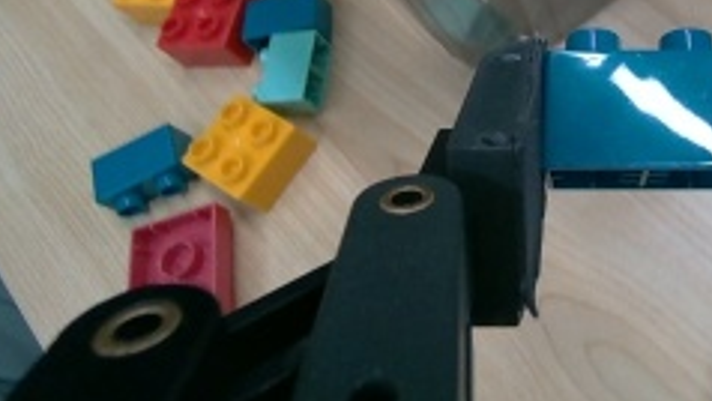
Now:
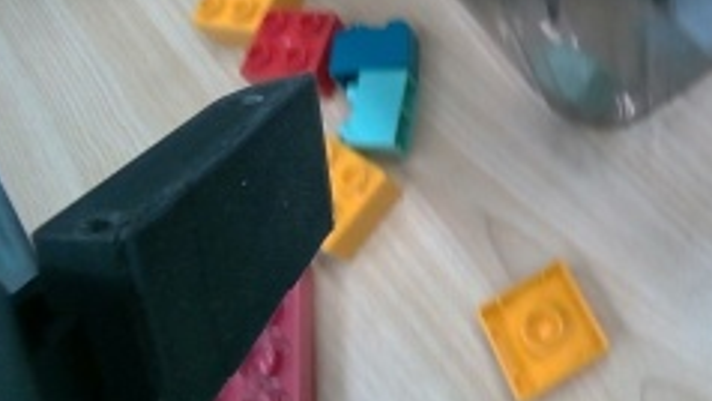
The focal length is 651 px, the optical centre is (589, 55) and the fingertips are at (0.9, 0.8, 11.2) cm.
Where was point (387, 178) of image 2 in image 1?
[297, 130]
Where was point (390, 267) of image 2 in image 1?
[305, 214]
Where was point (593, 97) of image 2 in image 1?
[482, 35]
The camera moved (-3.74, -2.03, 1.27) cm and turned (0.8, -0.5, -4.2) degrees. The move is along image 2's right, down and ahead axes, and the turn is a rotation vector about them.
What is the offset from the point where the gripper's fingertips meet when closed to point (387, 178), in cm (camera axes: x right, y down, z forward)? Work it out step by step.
Same point in image 1: (297, 130)
Lens distortion: small
Corrected for the turn = (297, 130) rotated by (-0.8, 0.5, 4.2) degrees = (298, 118)
Disparity in x = 298 - 387 = -89 px
Pixels from centre = 298 - 589 = -291 px
Depth = (focal length * move right - pixels from centre * move ahead) / disparity = (651 * (-3.74) - (-291) * 1.27) / (-89) = (-2434.74 - (-369.57)) / (-89) = -2065.17 / (-89) = 23.2 cm
Right of the camera = (x - centre x) * depth / focal length = (387 - 589) * 23.2 / 651 = -7.2 cm
Down from the camera = (y - centre y) * depth / focal length = (178 - 55) * 23.2 / 651 = 4.4 cm
From the fingertips = (right, down, depth) - fingertips = (-7.2, 4.4, 23.2) - (0.9, 0.8, 11.2) = (-8.1, 3.6, 12.0) cm
Would closing now pinch that exact spot? no
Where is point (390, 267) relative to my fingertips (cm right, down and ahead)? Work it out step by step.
Same point in image 1: (305, 214)
Lens distortion: small
Corrected for the turn = (305, 214) rotated by (-0.8, 0.5, 4.2) degrees = (300, 202)
Disparity in x = 300 - 390 = -90 px
Pixels from centre = 300 - 589 = -289 px
Depth = (focal length * move right - pixels from centre * move ahead) / disparity = (651 * (-3.74) - (-289) * 1.27) / (-90) = (-2434.74 - (-367.03)) / (-90) = -2067.71 / (-90) = 23.0 cm
Right of the camera = (x - centre x) * depth / focal length = (390 - 589) * 23.0 / 651 = -7.0 cm
Down from the camera = (y - centre y) * depth / focal length = (267 - 55) * 23.0 / 651 = 7.5 cm
From the fingertips = (right, down, depth) - fingertips = (-7.0, 7.5, 23.0) - (0.9, 0.8, 11.2) = (-7.9, 6.7, 11.8) cm
Would closing now pinch that exact spot? no
